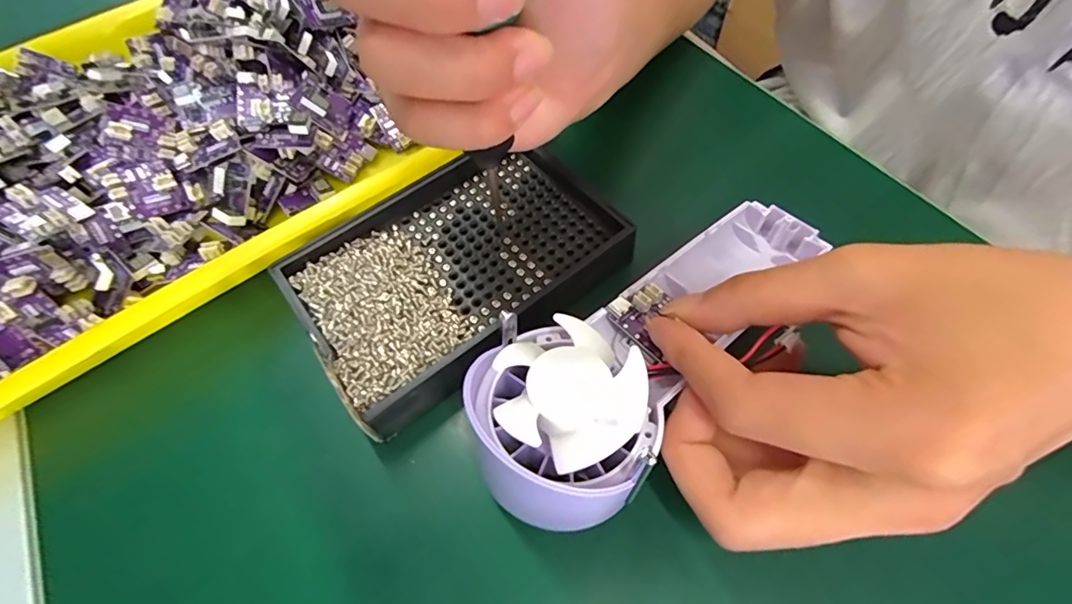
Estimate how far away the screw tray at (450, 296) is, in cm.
22.2
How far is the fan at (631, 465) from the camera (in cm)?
18.9
